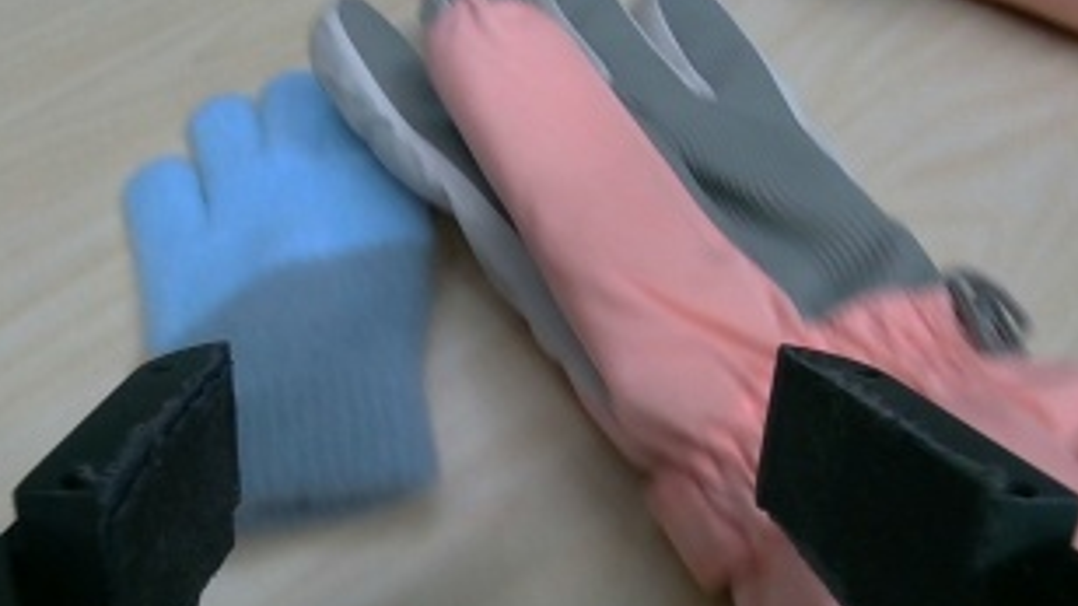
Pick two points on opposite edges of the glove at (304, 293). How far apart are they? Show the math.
Physical size ≈ 6.9 cm
Opposite edges: (144, 321), (427, 273)
Apparent size = √((427 - 144)² + (321 - 273)²) = 287 px
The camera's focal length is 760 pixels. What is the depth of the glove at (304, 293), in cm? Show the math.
Distance from the camera = focal length × physical size / apparent size = 760 × 6.9 / 287 = 18.3 cm
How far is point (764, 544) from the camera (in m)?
0.13
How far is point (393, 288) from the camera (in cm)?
17.9
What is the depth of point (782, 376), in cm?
9.2
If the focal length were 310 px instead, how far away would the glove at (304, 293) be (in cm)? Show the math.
Distance from the camera = focal length × physical size / apparent size = 310 × 6.9 / 287 = 7.5 cm
